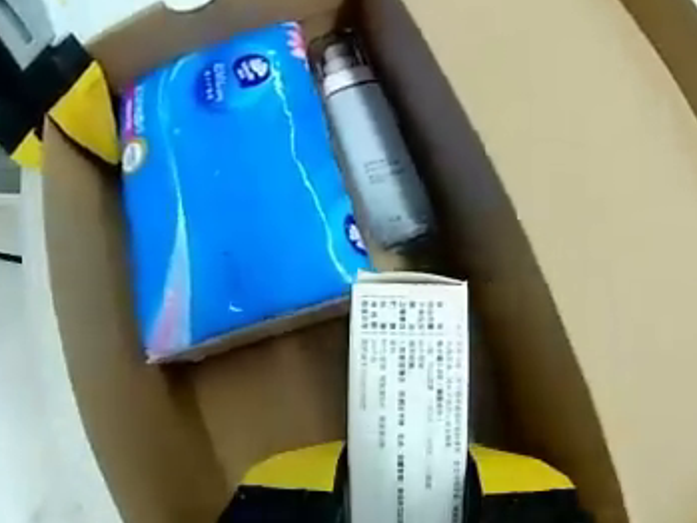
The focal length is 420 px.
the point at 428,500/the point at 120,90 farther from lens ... The point at 120,90
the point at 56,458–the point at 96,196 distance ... 17.1 centimetres
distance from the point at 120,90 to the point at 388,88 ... 13.4 centimetres
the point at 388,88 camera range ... 18.8 centimetres
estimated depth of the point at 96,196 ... 17.0 centimetres
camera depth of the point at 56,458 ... 19.8 centimetres
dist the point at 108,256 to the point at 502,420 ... 19.7 centimetres
